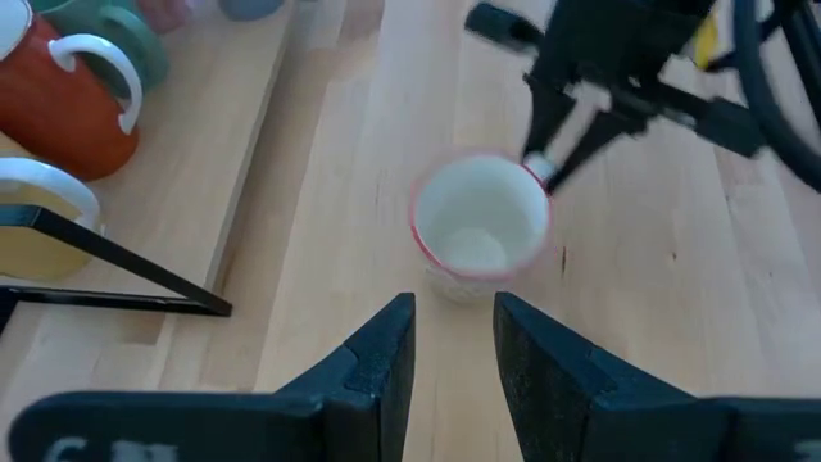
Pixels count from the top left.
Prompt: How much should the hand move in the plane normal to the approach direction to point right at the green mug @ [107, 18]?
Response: Go 26 cm to the left and 11 cm up.

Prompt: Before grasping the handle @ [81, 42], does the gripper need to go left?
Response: Yes

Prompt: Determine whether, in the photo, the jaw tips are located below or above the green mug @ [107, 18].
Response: The jaw tips appear below the green mug @ [107, 18] in the photo.

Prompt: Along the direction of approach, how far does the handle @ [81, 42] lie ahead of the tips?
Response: 22 cm more.

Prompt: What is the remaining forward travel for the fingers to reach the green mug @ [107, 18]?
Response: 27 cm.

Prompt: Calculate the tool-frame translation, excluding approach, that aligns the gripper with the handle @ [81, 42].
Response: The in-plane displacement from the gripper axis to the handle @ [81, 42] amounts to 24 cm to the left and 8 cm up.

